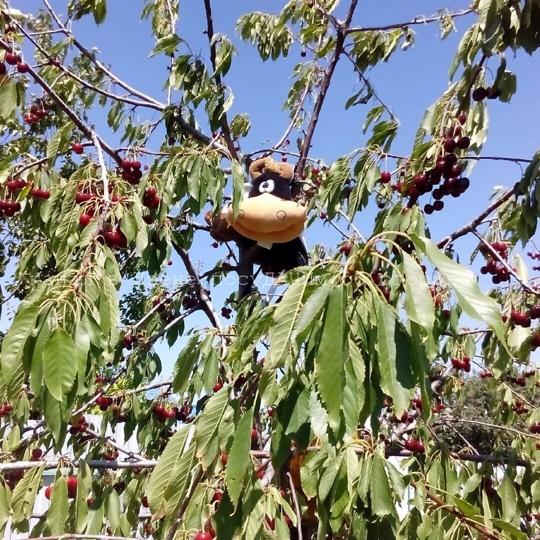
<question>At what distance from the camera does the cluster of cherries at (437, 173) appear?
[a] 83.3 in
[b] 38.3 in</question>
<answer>b</answer>
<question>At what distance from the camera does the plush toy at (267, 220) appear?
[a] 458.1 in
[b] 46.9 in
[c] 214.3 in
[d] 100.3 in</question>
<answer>b</answer>
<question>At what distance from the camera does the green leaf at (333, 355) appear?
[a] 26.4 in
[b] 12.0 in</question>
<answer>a</answer>
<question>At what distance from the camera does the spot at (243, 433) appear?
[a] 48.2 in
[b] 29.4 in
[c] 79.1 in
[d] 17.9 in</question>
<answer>b</answer>
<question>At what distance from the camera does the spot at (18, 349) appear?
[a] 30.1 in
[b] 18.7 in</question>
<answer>a</answer>
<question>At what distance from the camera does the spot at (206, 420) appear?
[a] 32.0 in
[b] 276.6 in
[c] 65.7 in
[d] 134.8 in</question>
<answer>a</answer>
